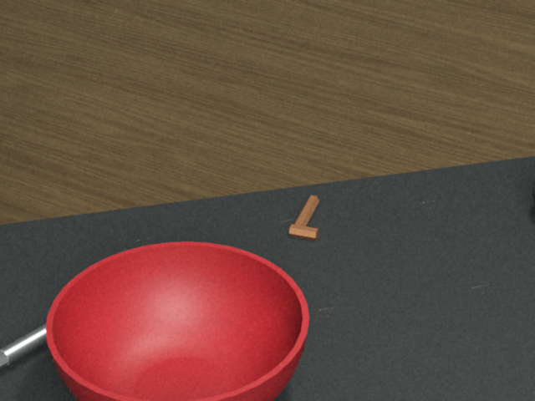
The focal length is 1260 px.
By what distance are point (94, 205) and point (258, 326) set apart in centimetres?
239.2

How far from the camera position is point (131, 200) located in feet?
9.918

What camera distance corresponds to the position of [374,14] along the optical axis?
12.775 feet

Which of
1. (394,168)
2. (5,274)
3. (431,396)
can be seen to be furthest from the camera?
(394,168)

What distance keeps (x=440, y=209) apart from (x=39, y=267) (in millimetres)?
245

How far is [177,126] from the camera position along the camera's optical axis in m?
3.321

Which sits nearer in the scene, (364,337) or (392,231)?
(364,337)

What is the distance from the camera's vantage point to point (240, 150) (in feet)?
10.547

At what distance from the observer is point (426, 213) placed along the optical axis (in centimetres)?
77.4

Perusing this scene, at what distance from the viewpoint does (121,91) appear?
3487mm

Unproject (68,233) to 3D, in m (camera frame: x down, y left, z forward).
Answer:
(0.020, 0.120, 0.759)

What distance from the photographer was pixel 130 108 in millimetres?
3407

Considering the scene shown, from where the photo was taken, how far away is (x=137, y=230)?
76.1cm

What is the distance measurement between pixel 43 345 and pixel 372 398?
6.98 inches

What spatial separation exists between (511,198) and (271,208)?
5.90 inches

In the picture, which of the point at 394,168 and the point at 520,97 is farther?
the point at 520,97

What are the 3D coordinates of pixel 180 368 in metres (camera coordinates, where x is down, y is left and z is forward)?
(0.086, 0.045, 0.648)

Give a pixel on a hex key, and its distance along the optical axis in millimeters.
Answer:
[303,220], 758 millimeters
